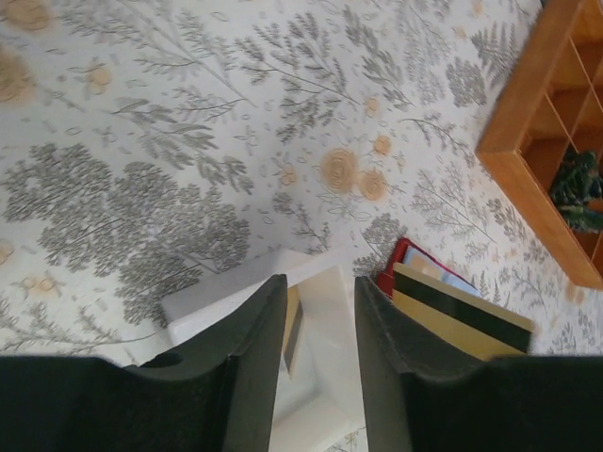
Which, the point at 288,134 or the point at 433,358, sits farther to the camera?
the point at 288,134

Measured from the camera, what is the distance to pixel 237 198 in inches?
12.12

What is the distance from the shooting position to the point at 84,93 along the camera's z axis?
25.1cm

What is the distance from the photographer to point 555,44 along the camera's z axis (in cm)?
44.9

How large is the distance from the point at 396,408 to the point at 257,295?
0.217ft

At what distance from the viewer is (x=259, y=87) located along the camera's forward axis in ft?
1.013

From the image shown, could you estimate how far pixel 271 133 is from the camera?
31.7 cm

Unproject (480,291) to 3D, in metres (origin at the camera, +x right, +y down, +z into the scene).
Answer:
(0.220, 0.081, 0.483)

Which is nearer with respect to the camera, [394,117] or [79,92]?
[79,92]

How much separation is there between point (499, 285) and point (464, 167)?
17.1 cm

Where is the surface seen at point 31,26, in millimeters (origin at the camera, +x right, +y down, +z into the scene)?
(-150, -111, 235)

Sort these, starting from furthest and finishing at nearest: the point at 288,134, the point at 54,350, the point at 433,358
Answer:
1. the point at 288,134
2. the point at 54,350
3. the point at 433,358

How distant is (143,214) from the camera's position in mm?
274

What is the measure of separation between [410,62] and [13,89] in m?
0.316

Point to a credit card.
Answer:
(459, 325)

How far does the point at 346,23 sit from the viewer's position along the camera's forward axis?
0.344 meters

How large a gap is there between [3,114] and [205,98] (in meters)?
0.116

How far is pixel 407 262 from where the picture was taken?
0.394 meters
